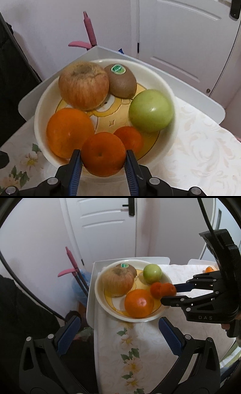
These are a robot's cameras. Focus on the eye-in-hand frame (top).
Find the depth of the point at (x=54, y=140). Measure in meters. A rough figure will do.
0.14 m

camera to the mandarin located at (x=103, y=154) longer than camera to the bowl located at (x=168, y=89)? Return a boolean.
false

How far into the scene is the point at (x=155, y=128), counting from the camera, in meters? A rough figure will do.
0.16 m

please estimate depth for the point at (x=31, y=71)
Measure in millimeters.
416 mm

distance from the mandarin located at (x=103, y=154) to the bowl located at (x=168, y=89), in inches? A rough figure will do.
6 in

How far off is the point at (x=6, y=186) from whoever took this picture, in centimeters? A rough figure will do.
13 cm

